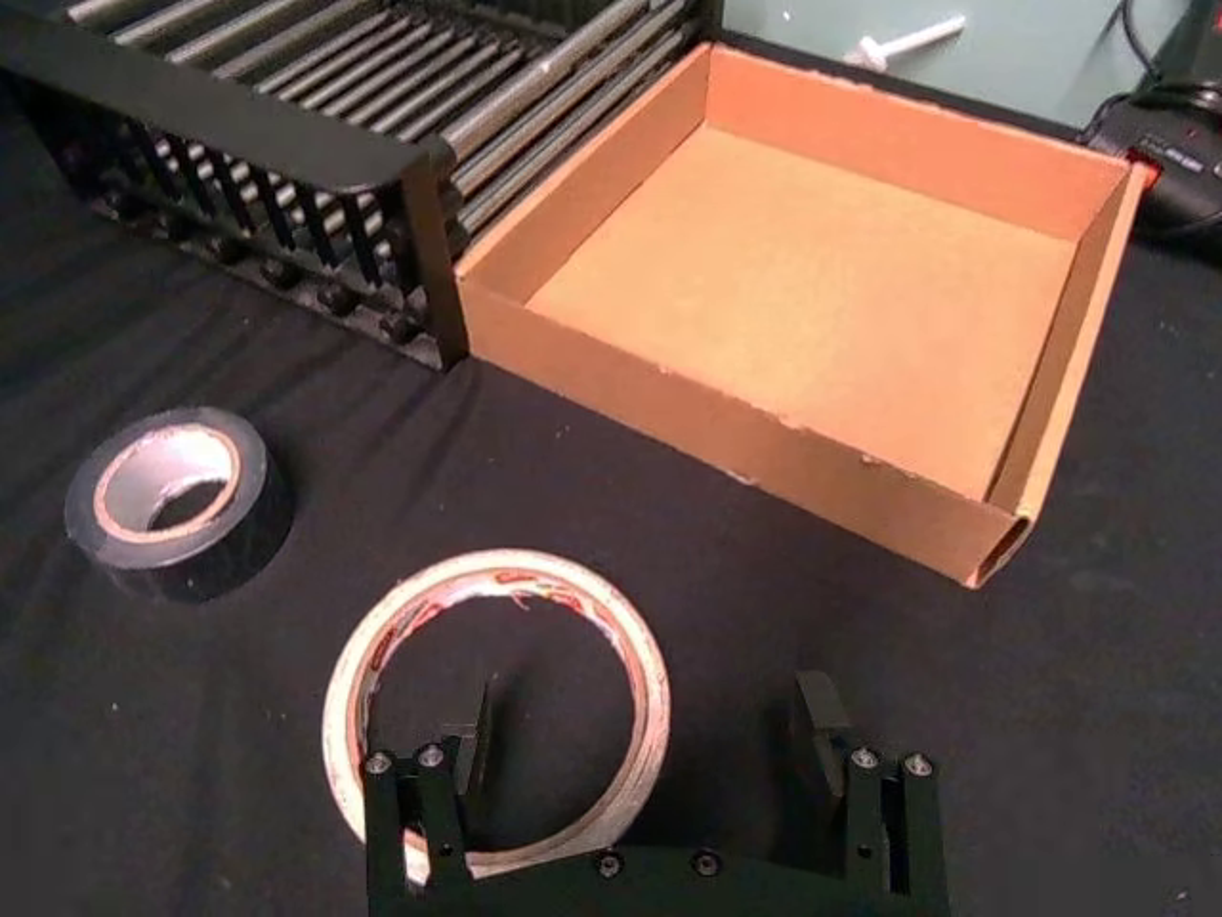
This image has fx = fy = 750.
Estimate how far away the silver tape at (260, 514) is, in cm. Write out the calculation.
Real span ≈ 6.1 cm
Edges: (126, 428), (233, 589)
Apparent span = √((233 − 126)² + (589 − 428)²) = 193 px
Depth = focal length × real span / apparent span = 750 × 6.1 / 193 = 23.7 cm
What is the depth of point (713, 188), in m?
0.355
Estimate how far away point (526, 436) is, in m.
0.267
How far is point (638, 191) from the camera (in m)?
0.354
